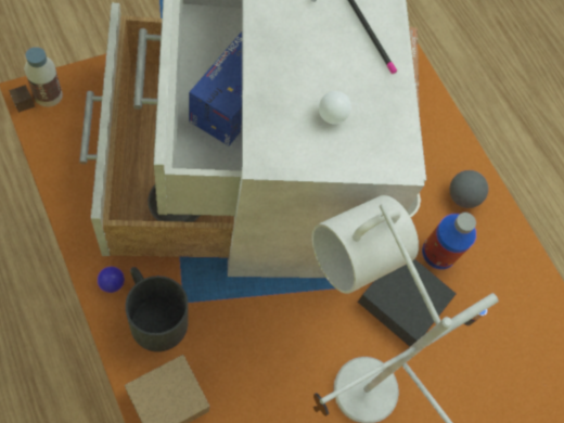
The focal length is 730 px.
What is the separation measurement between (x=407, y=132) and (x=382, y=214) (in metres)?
0.162

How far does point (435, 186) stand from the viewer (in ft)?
4.192

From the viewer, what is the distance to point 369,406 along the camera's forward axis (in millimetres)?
1092

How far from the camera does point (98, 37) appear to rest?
7.205 feet

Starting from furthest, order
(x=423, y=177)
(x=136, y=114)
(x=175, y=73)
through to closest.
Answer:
(x=136, y=114), (x=175, y=73), (x=423, y=177)

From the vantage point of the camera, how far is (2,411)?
174.0 cm

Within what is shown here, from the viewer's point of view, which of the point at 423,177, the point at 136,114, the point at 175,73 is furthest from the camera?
the point at 136,114

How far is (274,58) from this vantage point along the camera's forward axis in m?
0.923

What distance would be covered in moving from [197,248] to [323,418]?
12.57 inches

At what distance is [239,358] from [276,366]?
0.189 ft

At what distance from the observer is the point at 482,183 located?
3.990 ft

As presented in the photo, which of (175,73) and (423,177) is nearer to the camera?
(423,177)

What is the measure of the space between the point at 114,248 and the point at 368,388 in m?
0.437

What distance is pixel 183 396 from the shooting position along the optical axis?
3.379 feet

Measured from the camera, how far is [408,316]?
3.705 ft

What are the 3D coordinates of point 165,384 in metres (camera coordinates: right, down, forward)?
(-0.164, 0.244, 1.034)

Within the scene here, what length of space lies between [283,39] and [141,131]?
0.388 metres

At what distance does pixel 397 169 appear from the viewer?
2.880 feet

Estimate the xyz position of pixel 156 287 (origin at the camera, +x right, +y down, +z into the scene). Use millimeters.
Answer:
(-186, 114, 1089)

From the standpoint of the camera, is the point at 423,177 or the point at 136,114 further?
the point at 136,114

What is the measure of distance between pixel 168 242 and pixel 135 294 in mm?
92

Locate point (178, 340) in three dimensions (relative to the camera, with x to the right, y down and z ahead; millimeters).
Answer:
(-154, 191, 1090)
